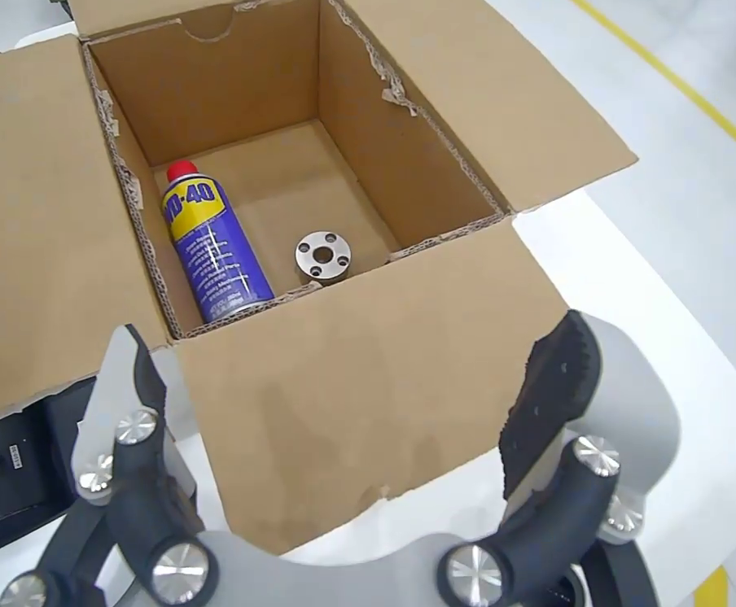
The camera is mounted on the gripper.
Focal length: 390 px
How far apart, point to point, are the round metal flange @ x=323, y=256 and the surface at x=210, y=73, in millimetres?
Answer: 220 millimetres
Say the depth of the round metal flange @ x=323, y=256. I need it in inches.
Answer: 16.0 inches
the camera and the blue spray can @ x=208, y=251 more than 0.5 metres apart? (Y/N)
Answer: N
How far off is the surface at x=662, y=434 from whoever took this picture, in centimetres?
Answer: 7.1 centimetres
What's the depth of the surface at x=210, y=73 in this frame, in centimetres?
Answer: 38.2 centimetres
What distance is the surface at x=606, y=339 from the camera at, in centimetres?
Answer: 8.4 centimetres
